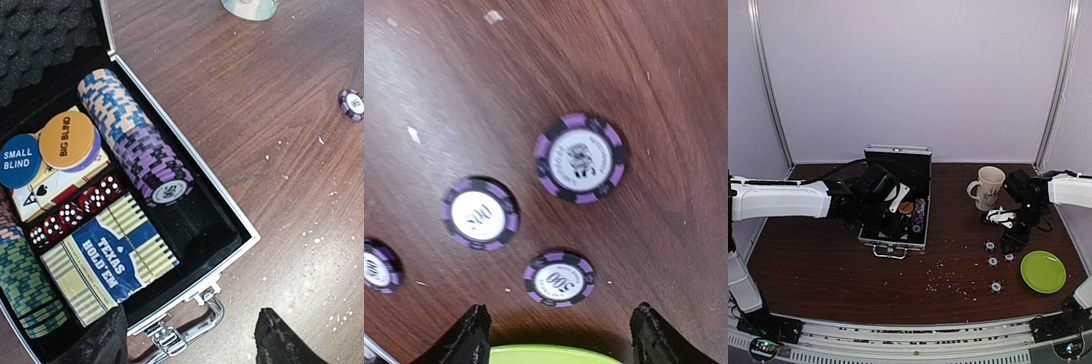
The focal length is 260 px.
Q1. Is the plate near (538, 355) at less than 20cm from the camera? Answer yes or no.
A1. yes

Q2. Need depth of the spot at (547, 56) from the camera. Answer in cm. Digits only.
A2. 10.5

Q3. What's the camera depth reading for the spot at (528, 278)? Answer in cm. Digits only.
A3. 13.6

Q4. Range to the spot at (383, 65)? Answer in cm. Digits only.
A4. 10.6

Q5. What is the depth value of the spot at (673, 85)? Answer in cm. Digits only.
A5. 10.6

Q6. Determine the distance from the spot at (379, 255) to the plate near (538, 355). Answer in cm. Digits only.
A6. 12.4

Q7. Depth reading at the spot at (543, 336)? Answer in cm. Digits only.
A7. 15.5

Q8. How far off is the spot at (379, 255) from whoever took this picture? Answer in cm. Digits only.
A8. 13.2

